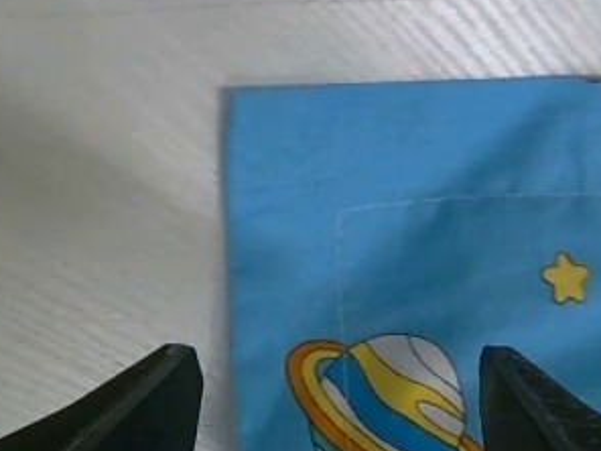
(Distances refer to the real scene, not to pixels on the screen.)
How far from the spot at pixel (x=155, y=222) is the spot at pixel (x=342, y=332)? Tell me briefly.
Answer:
Around 5.1 cm.
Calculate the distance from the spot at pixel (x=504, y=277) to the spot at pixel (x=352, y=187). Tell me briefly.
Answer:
Looks like 4.4 cm.
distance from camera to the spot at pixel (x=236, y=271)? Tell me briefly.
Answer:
19.0 cm, roughly.
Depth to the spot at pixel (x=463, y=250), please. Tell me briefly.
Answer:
About 19.6 cm.
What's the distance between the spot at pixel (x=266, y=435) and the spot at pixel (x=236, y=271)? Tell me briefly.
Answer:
Approximately 4.0 cm.
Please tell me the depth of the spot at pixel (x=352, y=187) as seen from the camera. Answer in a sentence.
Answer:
Its depth is about 19.2 cm.
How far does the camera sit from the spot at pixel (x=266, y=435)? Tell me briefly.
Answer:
Around 18.8 cm.
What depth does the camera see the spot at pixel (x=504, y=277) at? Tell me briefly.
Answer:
19.4 cm or so.
